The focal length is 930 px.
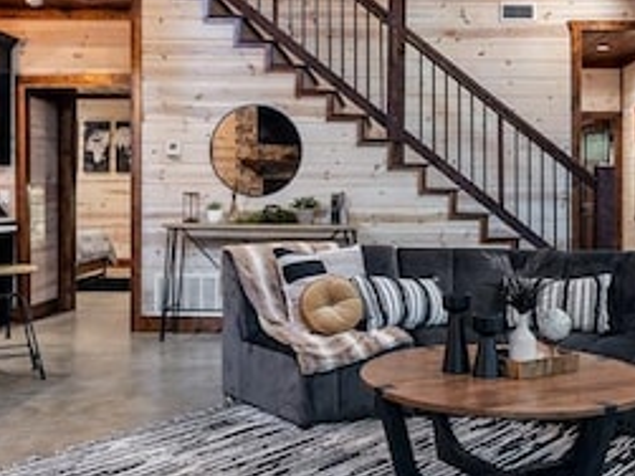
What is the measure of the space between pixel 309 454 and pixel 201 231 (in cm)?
329

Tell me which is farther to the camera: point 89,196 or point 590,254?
point 89,196

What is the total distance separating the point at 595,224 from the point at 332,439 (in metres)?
3.31

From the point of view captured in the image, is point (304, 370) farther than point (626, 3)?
No

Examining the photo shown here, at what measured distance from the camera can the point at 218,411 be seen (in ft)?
16.1

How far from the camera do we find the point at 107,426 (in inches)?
184

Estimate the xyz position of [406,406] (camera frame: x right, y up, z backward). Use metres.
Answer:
(0.30, -0.57, -3.16)

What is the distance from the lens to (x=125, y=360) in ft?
20.9

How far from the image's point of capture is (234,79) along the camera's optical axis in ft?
24.6

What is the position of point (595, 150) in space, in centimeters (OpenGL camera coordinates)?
(384, 121, -1251)

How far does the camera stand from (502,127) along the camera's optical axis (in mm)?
7748

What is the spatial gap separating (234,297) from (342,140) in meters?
2.75

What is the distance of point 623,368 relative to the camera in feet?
11.6

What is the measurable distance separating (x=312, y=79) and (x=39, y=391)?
334 cm

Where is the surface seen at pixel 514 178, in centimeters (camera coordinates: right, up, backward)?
(171, 52, -789)

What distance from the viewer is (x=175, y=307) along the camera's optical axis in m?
7.47

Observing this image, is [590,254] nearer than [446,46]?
Yes

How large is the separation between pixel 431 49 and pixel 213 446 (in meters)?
4.14

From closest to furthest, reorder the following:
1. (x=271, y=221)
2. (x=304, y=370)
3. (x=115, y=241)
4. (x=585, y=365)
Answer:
(x=585, y=365), (x=304, y=370), (x=271, y=221), (x=115, y=241)

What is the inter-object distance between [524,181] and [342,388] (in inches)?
154

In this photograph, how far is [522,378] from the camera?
3.39 metres

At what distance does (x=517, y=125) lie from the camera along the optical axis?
7.22 metres

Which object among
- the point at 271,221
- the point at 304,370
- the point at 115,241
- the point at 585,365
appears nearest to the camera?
the point at 585,365
